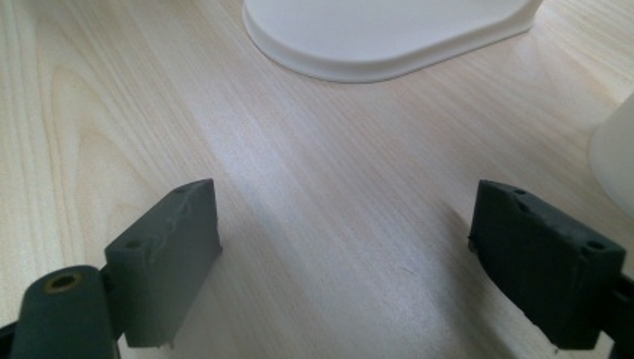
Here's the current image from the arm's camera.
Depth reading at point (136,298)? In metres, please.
0.060 meters
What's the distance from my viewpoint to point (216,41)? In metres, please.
0.154 meters
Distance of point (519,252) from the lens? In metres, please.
0.073 meters
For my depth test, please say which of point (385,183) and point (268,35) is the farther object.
point (268,35)
